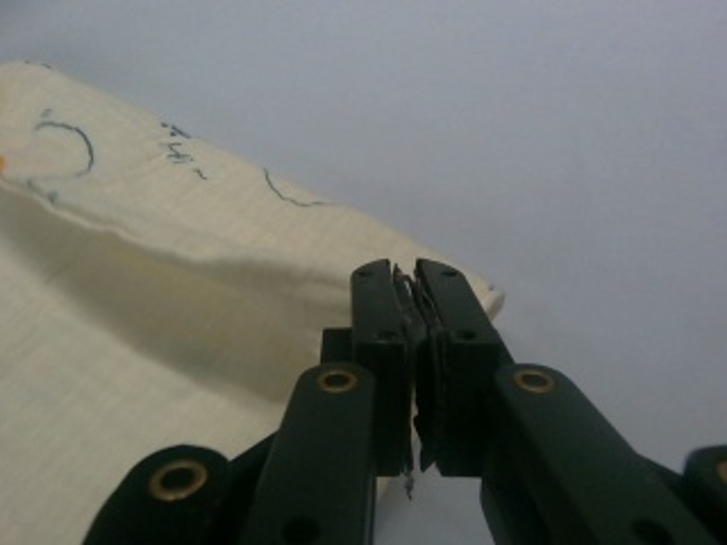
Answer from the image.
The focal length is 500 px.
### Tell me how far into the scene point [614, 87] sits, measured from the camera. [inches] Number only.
9.4

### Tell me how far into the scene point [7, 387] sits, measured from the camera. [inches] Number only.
6.4

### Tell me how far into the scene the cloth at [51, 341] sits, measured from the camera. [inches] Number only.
6.8

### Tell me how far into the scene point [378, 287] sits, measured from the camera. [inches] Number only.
3.8

